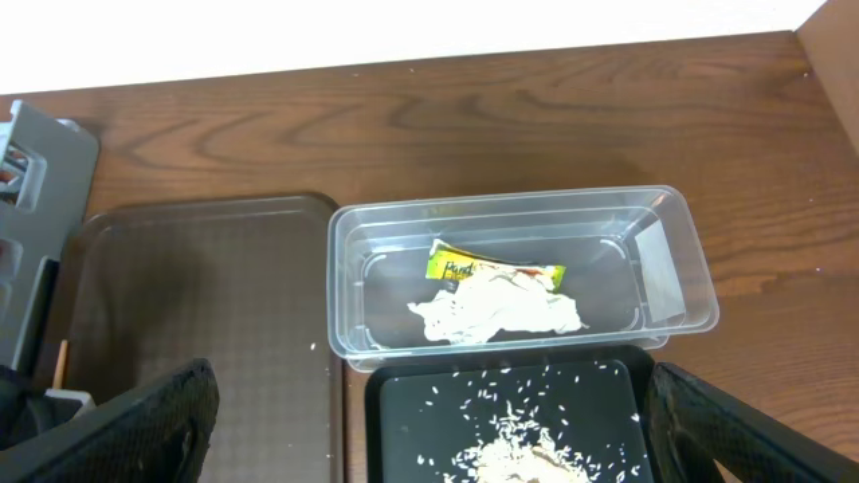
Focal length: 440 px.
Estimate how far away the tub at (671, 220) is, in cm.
36.8
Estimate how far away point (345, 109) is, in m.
0.549
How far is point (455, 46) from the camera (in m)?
0.565
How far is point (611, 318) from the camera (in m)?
0.448
